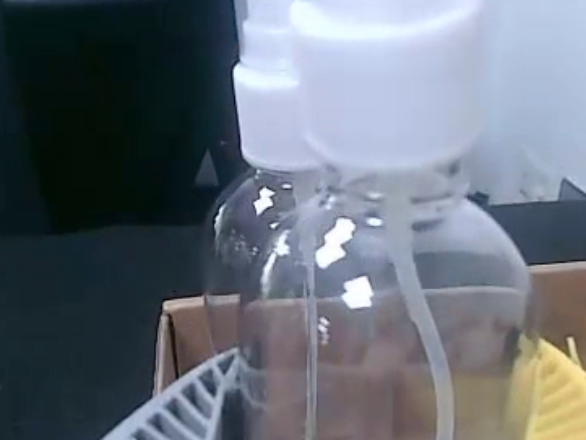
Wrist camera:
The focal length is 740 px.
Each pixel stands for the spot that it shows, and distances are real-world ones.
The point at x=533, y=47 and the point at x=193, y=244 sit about 119.6 centimeters from each other.
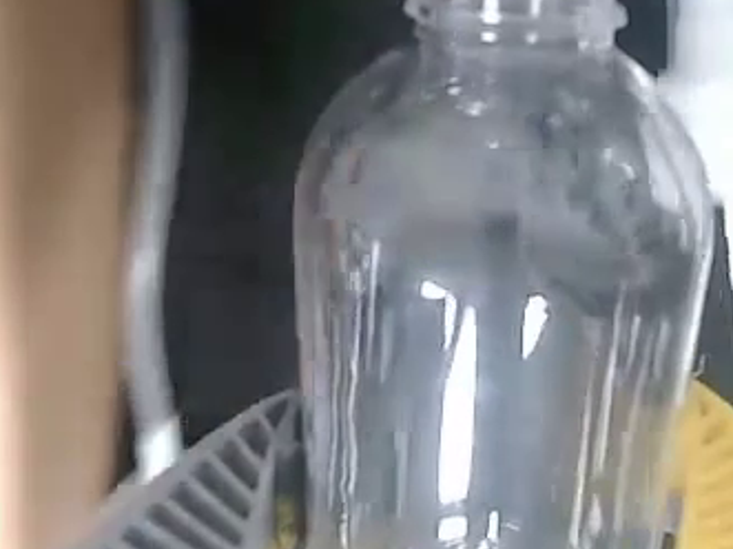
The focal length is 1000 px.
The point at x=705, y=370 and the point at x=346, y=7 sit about 8.5 centimeters from each other.
